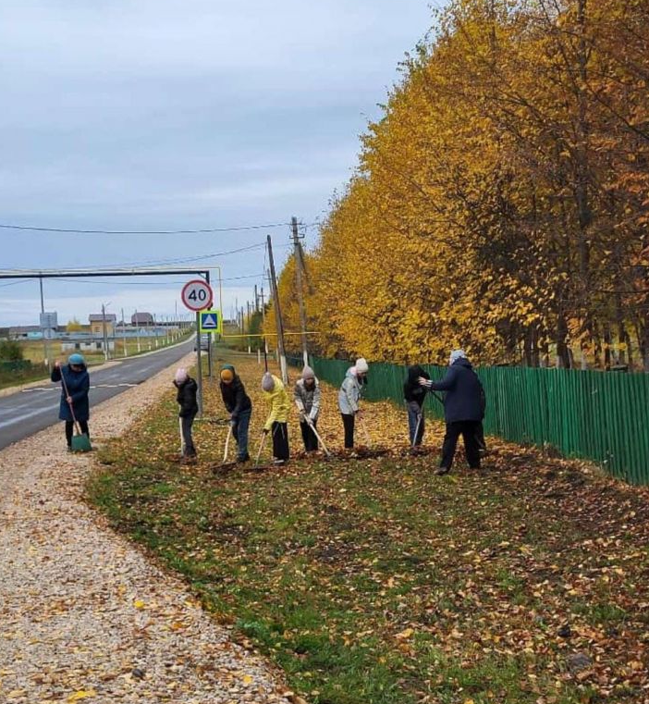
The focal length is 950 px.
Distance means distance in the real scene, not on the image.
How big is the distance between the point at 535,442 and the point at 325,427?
766cm

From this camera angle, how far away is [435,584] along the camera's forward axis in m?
8.26

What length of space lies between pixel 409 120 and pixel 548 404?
7632mm

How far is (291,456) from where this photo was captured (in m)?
15.7

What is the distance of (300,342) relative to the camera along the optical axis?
191 feet

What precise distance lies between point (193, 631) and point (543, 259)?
11.7 meters

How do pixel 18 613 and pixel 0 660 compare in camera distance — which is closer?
pixel 0 660

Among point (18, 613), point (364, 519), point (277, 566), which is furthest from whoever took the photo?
point (364, 519)

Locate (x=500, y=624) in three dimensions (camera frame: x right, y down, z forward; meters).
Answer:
(1.32, 2.05, 7.15)

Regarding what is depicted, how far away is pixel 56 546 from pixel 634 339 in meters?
14.6

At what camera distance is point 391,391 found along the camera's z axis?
101 feet

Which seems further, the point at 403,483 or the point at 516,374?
the point at 516,374

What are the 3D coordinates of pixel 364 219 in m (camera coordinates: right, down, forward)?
(1.08, -3.54, 25.43)

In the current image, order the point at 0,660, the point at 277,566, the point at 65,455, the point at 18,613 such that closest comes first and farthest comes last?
the point at 0,660, the point at 18,613, the point at 277,566, the point at 65,455

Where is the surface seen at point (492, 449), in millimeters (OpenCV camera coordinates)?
(2990, 1730, 16967)

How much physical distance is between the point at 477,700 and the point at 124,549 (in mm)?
4096

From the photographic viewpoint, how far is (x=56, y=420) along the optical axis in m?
24.5

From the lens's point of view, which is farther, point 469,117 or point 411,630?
point 469,117

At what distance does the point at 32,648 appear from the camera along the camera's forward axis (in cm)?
600

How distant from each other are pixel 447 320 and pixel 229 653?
1266 cm

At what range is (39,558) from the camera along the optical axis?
8.46m

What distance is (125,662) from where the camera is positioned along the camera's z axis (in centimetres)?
570

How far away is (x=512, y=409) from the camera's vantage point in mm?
17701
